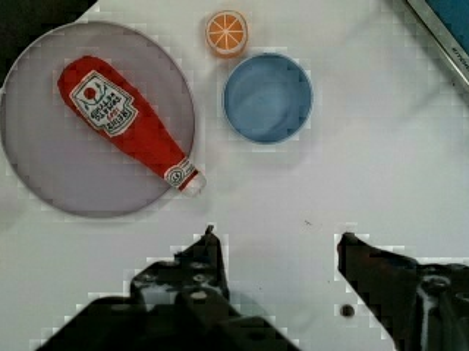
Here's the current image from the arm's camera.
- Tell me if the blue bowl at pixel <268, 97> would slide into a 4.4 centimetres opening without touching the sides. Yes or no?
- No.
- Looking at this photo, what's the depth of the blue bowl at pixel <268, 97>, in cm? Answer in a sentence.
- Measured from the camera, the blue bowl at pixel <268, 97> is 57.8 centimetres away.
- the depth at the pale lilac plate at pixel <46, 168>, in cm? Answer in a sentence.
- The distance between the lens and the pale lilac plate at pixel <46, 168> is 58.4 centimetres.
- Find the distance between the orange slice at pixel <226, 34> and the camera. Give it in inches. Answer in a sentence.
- The estimated depth of the orange slice at pixel <226, 34> from the camera is 22.4 inches.
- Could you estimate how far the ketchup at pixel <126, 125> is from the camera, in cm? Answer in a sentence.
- The ketchup at pixel <126, 125> is at a depth of 53.1 centimetres.
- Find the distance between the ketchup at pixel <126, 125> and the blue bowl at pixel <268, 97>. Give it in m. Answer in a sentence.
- In the real scene, the ketchup at pixel <126, 125> and the blue bowl at pixel <268, 97> are separated by 0.185 metres, point to point.
